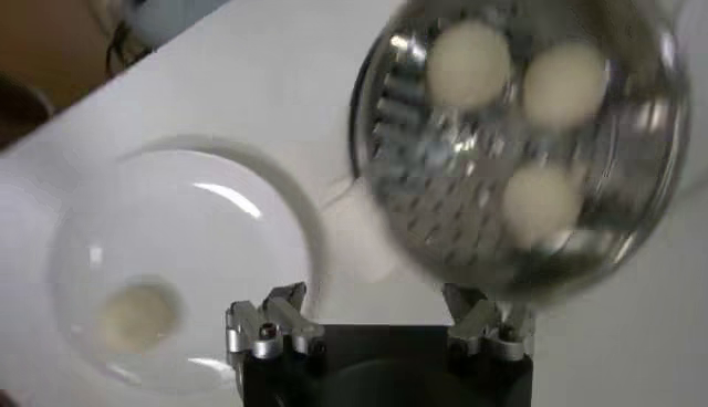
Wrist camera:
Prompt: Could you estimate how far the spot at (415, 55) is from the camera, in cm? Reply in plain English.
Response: 34.4cm, roughly.

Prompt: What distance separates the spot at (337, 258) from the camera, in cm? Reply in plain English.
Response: It's 50.3cm away.

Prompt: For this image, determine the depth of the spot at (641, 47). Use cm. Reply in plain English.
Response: Around 33.1cm.

